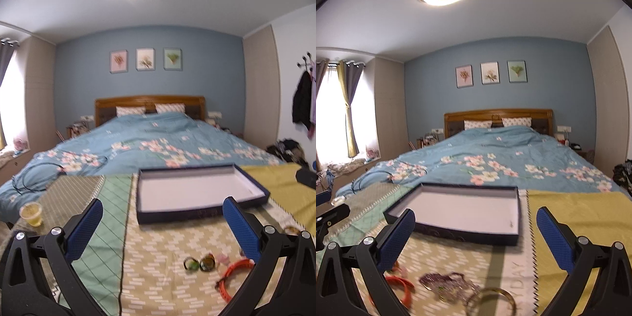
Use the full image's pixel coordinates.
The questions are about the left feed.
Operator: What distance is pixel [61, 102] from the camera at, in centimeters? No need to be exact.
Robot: 228 centimeters
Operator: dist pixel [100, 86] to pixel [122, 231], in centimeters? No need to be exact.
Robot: 259 centimeters
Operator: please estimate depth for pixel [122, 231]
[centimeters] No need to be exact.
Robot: 24 centimeters
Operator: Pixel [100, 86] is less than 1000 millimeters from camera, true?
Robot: No
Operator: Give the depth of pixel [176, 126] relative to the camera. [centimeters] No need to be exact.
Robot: 180 centimeters
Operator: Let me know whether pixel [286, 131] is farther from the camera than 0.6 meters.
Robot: Yes
